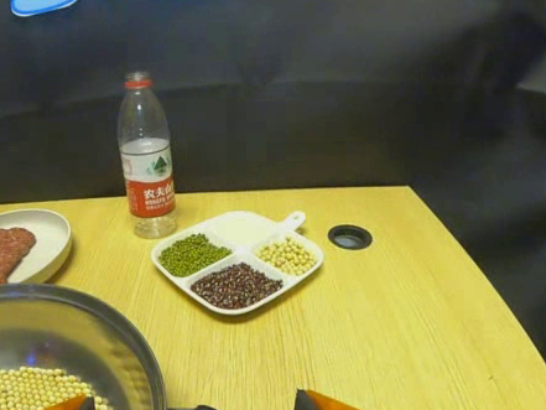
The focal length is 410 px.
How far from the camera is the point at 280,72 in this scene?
531 mm

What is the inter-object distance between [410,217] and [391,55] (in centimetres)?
26.0

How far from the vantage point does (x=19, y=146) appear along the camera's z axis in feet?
1.767

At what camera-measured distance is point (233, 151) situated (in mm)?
581

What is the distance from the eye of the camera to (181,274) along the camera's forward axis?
39.7 centimetres

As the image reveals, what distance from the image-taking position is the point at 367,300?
376mm

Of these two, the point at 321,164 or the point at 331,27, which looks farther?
the point at 321,164

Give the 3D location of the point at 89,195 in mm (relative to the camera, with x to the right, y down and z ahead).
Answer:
(-295, -22, 598)

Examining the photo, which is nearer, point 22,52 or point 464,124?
point 22,52

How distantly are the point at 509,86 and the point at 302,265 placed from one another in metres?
0.472

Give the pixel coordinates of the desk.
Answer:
(447,342)

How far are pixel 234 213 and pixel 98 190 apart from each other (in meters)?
0.248

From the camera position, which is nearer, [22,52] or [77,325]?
[77,325]

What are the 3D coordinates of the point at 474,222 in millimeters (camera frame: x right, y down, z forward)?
(360, 25, 638)

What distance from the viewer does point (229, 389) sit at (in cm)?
27.7

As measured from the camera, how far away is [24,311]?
27.8cm

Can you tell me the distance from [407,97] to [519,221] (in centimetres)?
31.0

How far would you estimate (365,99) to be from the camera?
55.4 cm
